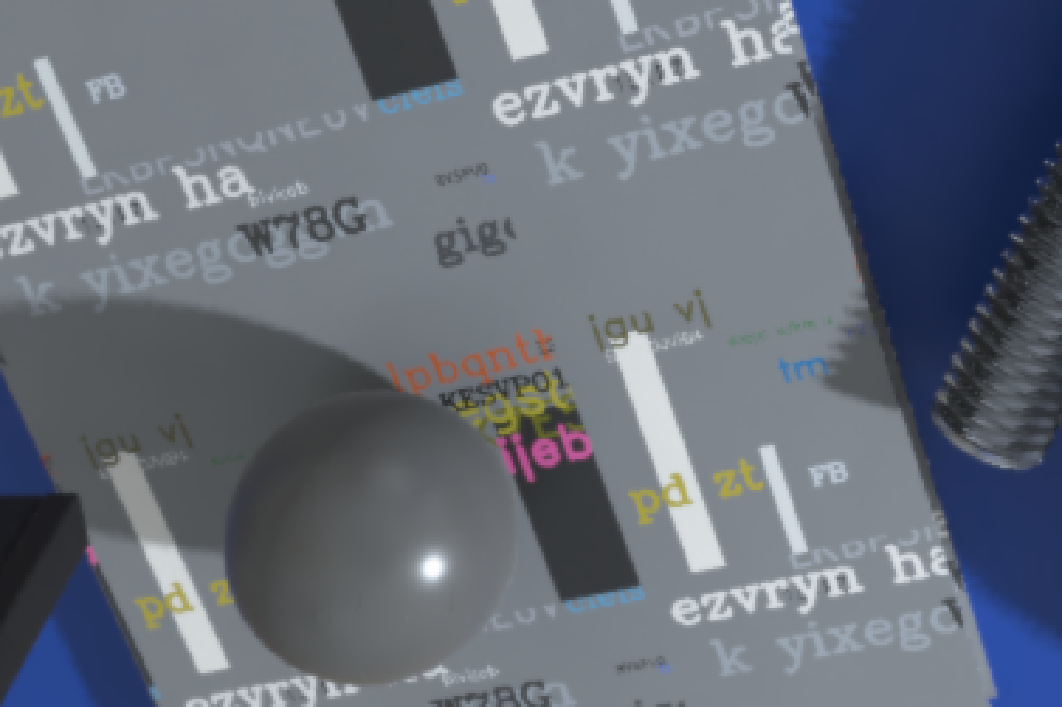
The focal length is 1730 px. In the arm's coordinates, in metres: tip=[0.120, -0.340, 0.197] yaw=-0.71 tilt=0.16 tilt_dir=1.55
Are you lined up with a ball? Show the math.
Ball: pixel (370, 539)
Going straight down, the gripper lands at: (848, 69)
Gap right in the image ≈ -0.052 m
Gap up in the image ≈ -0.045 m
Image right, in the arm's axes = (cos(yaw), sin(yaw)) = (cos(-0.71), sin(-0.71)) = (0.758, -0.652)
Image up, in the arm's axes = (-sin(yaw), cos(yaw)) = (0.652, 0.758)
Move = gap right · image right + gap up · image up = -0.052 · (0.758, -0.652) + (-0.045) · (0.652, 0.758) = (-0.069, 0.000) m
New position = tip + move = (0.120, -0.340) + (-0.069, 0.000) = (0.051, -0.340) m
Distance to move = √((-0.069)² + 0.000²) = 0.069 m
Lined up (within 0.02 m)? 0.069 ≥ 0.02, so no
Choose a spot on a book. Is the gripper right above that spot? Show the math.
Book: pixel (421, 139)
Going straight down, the gripper lands at: (848, 69)
Gap right in the image ≈ -0.054 m
Gap up in the image ≈ -0.008 m
Image right, in the arm's axes = (cos(yaw), sin(yaw)) = (cos(-0.71), sin(-0.71)) = (0.758, -0.652)
Image up, in the arm's axes = (-sin(yaw), cos(yaw)) = (0.652, 0.758)
Move = gap right · image right + gap up · image up = -0.054 · (0.758, -0.652) + (-0.008) · (0.652, 0.758) = (-0.046, 0.029) m
New position = tip + move = (0.120, -0.340) + (-0.046, 0.029) = (0.074, -0.311) m
Distance to move = √((-0.046)² + 0.029²) = 0.054 m
Lined up (within 0.02 m)? 0.054 ≥ 0.02, so no
